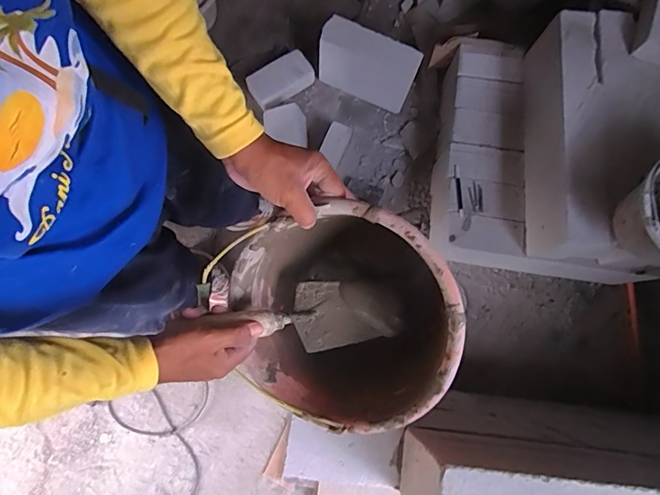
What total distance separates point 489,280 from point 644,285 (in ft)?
1.475

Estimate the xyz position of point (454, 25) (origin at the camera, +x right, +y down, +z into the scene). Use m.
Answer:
(0.391, -0.698, 1.367)

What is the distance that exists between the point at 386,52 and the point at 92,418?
52.99 inches

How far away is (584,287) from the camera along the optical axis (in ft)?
4.429

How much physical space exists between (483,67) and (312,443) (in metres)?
1.114

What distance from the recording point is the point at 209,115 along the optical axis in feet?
1.386

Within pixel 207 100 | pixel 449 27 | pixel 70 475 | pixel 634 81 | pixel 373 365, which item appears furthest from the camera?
pixel 449 27

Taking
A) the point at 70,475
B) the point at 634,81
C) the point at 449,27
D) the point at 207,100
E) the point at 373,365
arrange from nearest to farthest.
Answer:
the point at 207,100
the point at 373,365
the point at 634,81
the point at 70,475
the point at 449,27

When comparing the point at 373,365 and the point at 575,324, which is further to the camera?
the point at 575,324

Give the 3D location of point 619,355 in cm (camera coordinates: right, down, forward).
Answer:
(83.4, 31.0, 125.0)

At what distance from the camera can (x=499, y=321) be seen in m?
1.327

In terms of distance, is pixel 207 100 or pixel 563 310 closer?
pixel 207 100

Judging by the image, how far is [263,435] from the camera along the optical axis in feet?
4.072

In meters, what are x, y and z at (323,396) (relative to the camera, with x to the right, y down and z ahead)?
(-0.008, 0.196, 0.574)

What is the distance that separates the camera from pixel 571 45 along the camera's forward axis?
103.4 cm

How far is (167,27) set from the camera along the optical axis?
38.3 centimetres

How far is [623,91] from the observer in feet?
3.412

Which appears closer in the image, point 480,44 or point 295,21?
point 480,44

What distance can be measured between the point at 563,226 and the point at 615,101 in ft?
1.063

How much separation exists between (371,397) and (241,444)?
82.6 centimetres

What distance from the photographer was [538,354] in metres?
1.297

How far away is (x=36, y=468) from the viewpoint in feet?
3.990

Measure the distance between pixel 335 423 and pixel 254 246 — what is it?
234mm
